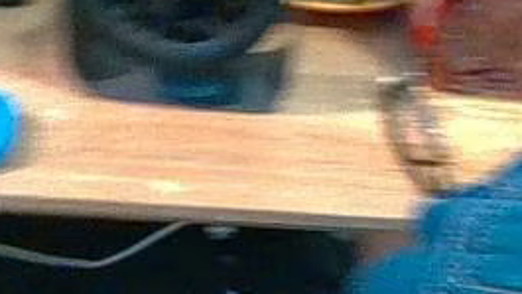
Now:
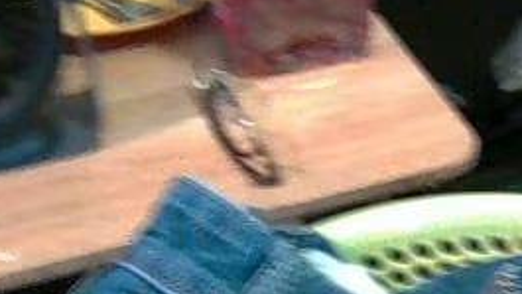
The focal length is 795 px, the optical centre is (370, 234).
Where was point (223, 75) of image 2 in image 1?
[412, 79]
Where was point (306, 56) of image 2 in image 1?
[491, 83]
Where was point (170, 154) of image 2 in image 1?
[339, 139]
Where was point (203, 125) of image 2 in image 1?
[375, 120]
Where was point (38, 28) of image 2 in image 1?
out of view
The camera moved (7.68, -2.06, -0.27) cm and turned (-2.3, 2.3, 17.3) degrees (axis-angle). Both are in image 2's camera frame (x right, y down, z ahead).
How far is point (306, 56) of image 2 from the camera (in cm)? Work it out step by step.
In image 1: (491, 83)
Lens distortion: small
Without the rotation = (491, 83) rotated by (2.3, -2.3, -17.3) degrees = (405, 26)
Parallax in x = 405 − 306 = 99 px
Pixels from centre = 405 − 370 = 35 px
Depth = (focal length × move right − pixels from centre × move ahead) / parallax = (795 × 7.68 − 35 × (-0.27)) / 99 = (6105.6 − (-9.45)) / 99 = 6115.05 / 99 = 61.8 cm
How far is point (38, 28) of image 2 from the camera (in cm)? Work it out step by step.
In image 1: out of view, so can't triangulate
Depth ≈ 49.8 cm
